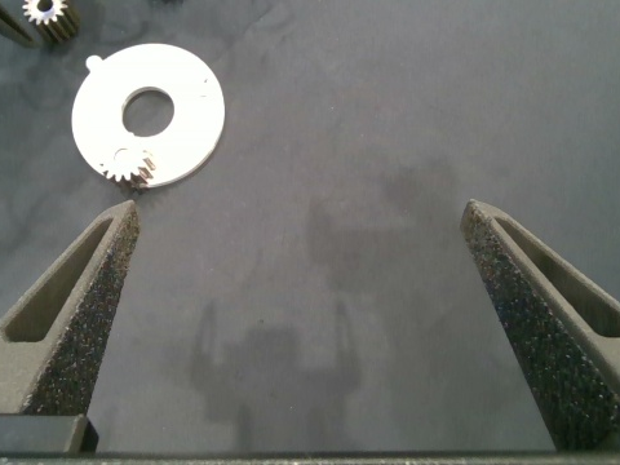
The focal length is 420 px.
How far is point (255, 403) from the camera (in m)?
0.33
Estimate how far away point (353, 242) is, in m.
0.35
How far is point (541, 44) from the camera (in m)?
0.38
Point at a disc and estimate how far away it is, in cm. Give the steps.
Location: (149, 116)
Edge pixels: (78, 93), (219, 133)
Size in pixels = √((219 - 78)² + (133 - 93)²) = 147 px
Physical size ≈ 13.7 cm
Depth = focal length · physical size / size in pixels = 420 · 13.7 / 147 = 39.1 cm
